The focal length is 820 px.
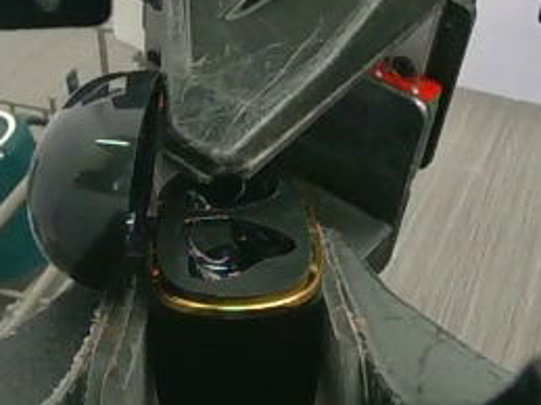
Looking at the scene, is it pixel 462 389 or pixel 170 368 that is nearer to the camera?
pixel 462 389

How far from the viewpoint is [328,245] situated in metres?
0.128

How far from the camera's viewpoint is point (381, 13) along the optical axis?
0.458 feet

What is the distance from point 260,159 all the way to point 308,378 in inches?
1.26

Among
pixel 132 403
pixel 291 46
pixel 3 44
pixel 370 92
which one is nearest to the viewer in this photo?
pixel 132 403

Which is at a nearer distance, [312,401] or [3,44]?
[312,401]

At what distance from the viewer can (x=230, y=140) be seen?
118 millimetres

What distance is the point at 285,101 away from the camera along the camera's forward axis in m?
0.125

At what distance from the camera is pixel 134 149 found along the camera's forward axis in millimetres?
106

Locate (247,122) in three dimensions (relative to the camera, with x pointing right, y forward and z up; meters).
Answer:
(-0.003, 0.121, 0.012)

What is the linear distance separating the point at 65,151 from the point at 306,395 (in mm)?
47

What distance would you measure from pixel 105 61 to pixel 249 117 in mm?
696

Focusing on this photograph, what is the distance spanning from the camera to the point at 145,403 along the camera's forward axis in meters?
0.116

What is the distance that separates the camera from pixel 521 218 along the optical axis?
64.0cm

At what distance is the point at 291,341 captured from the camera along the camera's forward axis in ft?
0.363

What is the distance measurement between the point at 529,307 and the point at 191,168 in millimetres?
489

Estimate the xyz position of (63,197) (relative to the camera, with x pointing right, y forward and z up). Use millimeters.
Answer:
(-27, 105, 1)

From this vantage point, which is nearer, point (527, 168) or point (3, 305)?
point (3, 305)

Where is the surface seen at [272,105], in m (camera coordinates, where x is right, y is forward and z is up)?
(0.000, 0.124, 0.015)

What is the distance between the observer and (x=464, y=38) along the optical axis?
194 mm

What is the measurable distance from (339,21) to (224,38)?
21mm

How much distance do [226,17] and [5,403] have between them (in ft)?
0.285

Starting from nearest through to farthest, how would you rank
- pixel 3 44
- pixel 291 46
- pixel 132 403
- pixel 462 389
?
pixel 462 389 → pixel 132 403 → pixel 291 46 → pixel 3 44
